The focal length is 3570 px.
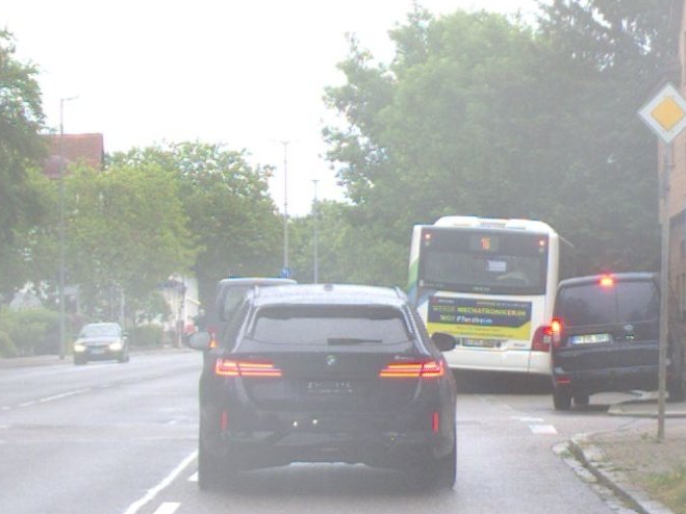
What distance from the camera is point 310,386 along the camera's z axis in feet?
82.0

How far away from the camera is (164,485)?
81.6ft

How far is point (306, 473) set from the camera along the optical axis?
1029 inches

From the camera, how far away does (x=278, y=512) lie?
23.0 meters
